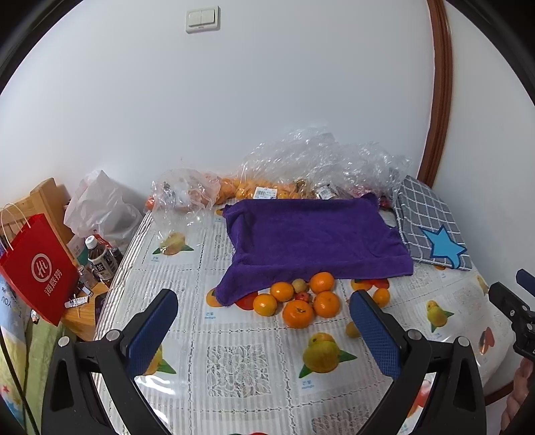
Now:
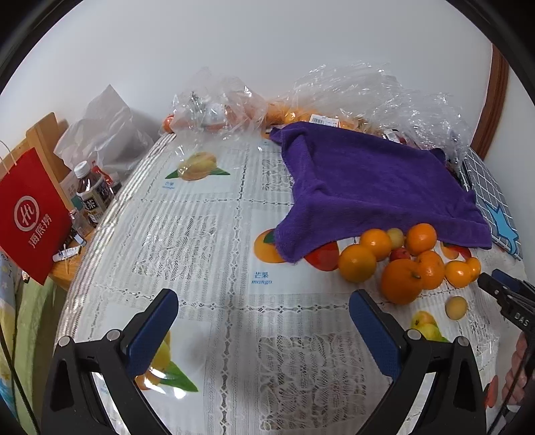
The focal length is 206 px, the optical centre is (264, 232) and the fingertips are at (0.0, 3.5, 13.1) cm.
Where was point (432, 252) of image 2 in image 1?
[327, 292]
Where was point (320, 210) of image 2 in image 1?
[241, 275]
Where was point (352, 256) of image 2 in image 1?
[261, 302]
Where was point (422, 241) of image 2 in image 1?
[320, 285]
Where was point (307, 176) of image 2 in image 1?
[237, 251]
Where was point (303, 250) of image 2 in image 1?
[234, 298]
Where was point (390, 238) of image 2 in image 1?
[293, 286]
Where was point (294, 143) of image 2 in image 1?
[235, 222]
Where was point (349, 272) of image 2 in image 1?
[260, 311]
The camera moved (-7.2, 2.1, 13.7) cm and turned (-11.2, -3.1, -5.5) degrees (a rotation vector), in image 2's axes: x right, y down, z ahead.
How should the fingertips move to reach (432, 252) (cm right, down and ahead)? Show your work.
In image 1: (327, 292)
Lens distortion: too large to triangulate
Depth by eye ≈ 16.1 cm
Right of the camera ≈ 17.5 cm
Down from the camera ≈ 2.1 cm
From the fingertips = (right, down, depth) - fingertips = (17.5, 2.1, 16.1) - (0.0, 3.5, 13.1) = (17.5, -1.4, 3.0) cm
Would closing now pinch that exact spot? no
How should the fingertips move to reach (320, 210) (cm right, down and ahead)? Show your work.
In image 1: (241, 275)
Lens distortion: small
With the camera's turn undone = (241, 275) rotated by (11.2, 3.1, 5.5) degrees = (251, 232)
Shift in x = 251 - 320 = -69 px
Pixels from centre = 251 - 264 = -13 px
Depth = (focal length × move right - pixels from centre × move ahead) / shift = (206 × (-7.2) - (-13) × 13.7) / (-69) = (-1483.2 - (-178.1)) / (-69) = -1305.1 / (-69) = 18.9 cm
Right of the camera ≈ 5.3 cm
Down from the camera ≈ -2.0 cm
From the fingertips = (right, down, depth) - fingertips = (5.3, -2.0, 18.9) - (0.0, 3.5, 13.1) = (5.3, -5.5, 5.8) cm
Would closing now pinch that exact spot? no
